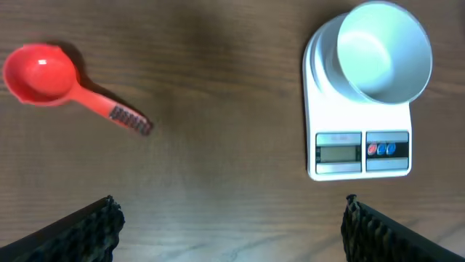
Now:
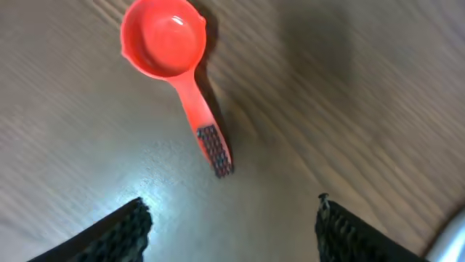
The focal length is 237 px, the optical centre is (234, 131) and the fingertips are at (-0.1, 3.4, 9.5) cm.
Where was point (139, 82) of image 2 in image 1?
[48, 114]
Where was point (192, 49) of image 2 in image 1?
[69, 72]
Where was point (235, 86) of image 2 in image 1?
[118, 76]
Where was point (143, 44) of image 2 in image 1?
[33, 90]
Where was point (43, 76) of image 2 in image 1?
out of view
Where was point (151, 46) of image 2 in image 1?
[40, 87]
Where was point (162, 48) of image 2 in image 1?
[49, 84]
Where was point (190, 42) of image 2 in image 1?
[65, 69]
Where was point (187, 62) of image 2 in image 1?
[70, 82]
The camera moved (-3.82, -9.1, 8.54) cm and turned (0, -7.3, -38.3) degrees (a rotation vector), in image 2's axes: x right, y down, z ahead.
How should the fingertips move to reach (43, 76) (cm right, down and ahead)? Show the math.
Match in image 1: out of view, so can't triangulate
Depth ≈ 20.4 cm
Right of the camera ≈ -16.7 cm
Down from the camera ≈ -4.8 cm
From the fingertips = (right, down, depth) − fingertips = (-16.7, -4.8, 20.4) − (-0.1, 3.4, 9.5) = (-16.6, -8.2, 10.9) cm
Would the fingertips close on that exact spot? no
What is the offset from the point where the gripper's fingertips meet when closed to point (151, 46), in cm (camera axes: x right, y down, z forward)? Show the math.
Match in image 1: (40, 87)
Lens distortion: small
Without the rotation = (40, 87) rotated by (0, 7.3, 38.3) degrees = (145, -3)
Disparity in y = -3 − 46 = -49 px
Pixels from centre = -3 − 131 = -134 px
Depth = (focal length × move down − pixels from centre × move ahead) ÷ disparity = (237 × (-9.1) − (-134) × 8.54) ÷ (-49) = (-2156.7 − (-1144.36)) ÷ (-49) = -1012.34 ÷ (-49) = 20.7 cm
Right of the camera = (x − centre x) × depth ÷ focal length = (151 − 234) × 20.7 ÷ 237 = -7.2 cm
Down from the camera = (y − centre y) × depth ÷ focal length = (46 − 131) × 20.7 ÷ 237 = -7.4 cm
From the fingertips = (right, down, depth) − fingertips = (-7.2, -7.4, 20.7) − (-0.1, 3.4, 9.5) = (-7.1, -10.8, 11.2) cm
Would the fingertips close on that exact spot? no
